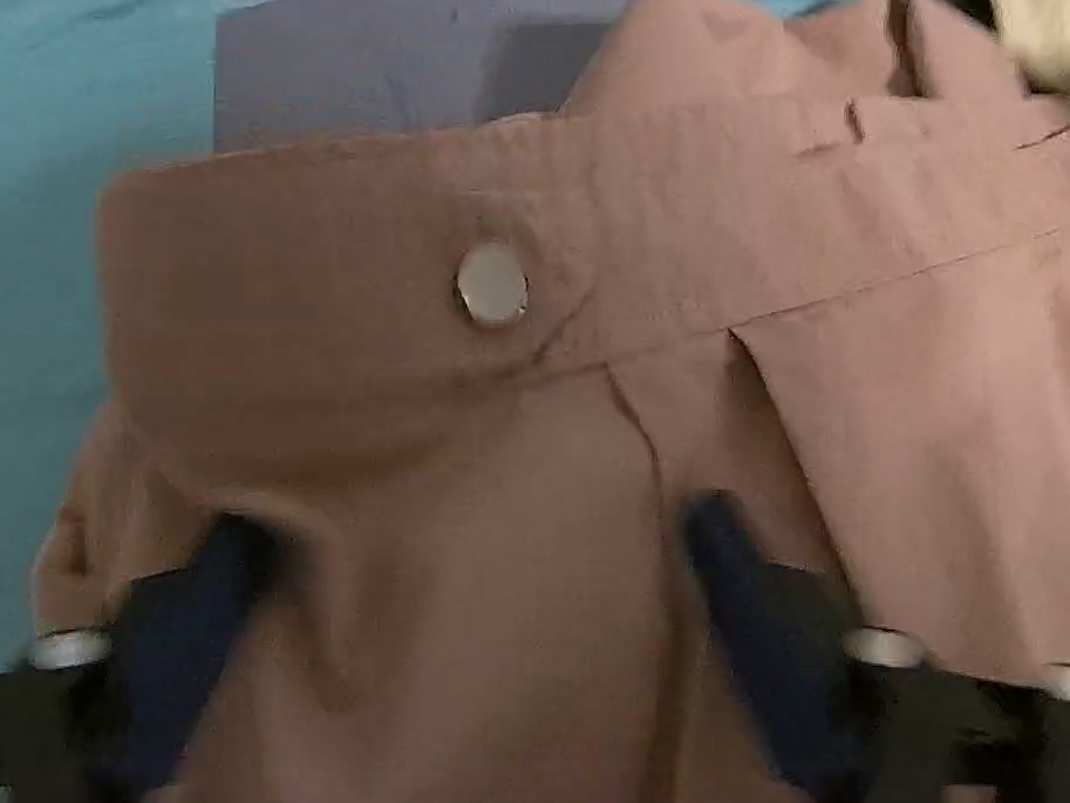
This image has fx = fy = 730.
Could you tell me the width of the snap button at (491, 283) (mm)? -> roughly 11 millimetres
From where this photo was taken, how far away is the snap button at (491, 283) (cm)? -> Maybe 11.1 centimetres.
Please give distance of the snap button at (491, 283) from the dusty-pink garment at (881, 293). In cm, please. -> Straight line: 8.1 centimetres.
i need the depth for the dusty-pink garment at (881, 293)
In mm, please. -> The dusty-pink garment at (881, 293) sits about 128 millimetres away.
